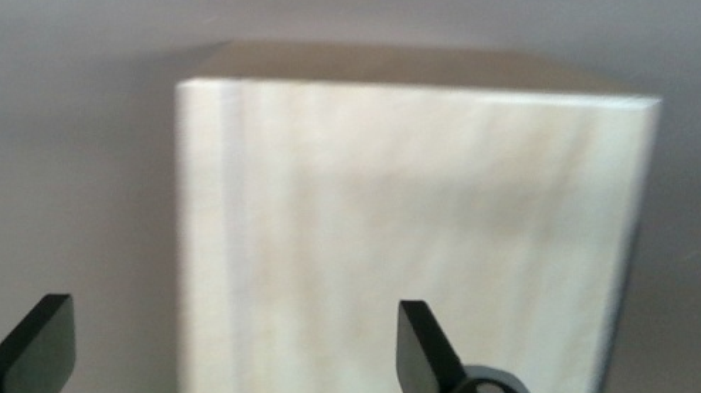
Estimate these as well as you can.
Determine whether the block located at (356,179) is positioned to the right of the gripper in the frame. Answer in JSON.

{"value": true}

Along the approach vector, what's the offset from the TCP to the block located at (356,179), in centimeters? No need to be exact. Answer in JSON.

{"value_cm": 16}

